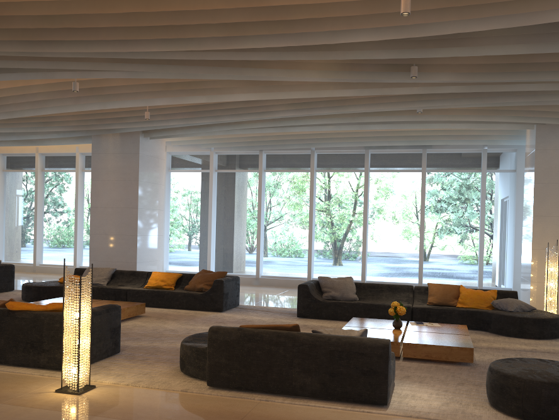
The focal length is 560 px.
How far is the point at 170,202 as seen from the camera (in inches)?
611

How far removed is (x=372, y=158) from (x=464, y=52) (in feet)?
25.4

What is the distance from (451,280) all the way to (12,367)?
1035 centimetres

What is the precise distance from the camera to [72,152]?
1622 cm

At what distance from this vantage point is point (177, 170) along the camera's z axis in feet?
50.6

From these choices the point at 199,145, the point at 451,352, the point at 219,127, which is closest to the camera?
the point at 451,352

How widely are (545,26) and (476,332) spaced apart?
452 centimetres

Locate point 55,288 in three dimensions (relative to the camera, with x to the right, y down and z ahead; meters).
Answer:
(-4.12, 1.45, 10.27)

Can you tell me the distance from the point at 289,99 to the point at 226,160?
565cm

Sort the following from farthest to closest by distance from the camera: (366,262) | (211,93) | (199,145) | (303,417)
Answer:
1. (199,145)
2. (366,262)
3. (211,93)
4. (303,417)

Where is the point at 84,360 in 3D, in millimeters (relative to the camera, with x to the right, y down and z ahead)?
(-1758, 1355, 4998)

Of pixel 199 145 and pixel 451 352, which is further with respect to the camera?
pixel 199 145

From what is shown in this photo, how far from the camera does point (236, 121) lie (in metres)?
10.6

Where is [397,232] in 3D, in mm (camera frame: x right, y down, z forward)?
(2928, 556, 13807)

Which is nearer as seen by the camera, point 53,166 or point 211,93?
point 211,93

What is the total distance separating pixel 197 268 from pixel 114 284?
14.7 ft

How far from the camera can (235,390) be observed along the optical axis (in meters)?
5.07

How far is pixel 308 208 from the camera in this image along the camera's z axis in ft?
47.4

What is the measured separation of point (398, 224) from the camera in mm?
13810

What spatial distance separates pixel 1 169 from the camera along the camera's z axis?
17.0 meters

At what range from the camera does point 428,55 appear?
6.41 metres

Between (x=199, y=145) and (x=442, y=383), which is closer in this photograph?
(x=442, y=383)

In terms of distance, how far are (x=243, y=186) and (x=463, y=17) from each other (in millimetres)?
9933
